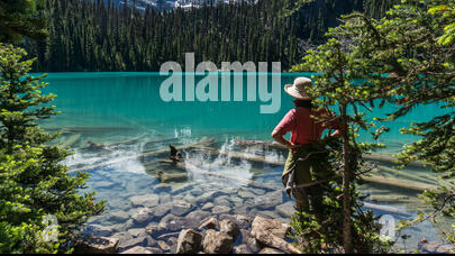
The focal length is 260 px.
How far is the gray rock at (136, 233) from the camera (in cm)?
563.5
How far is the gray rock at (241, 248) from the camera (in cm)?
488.5
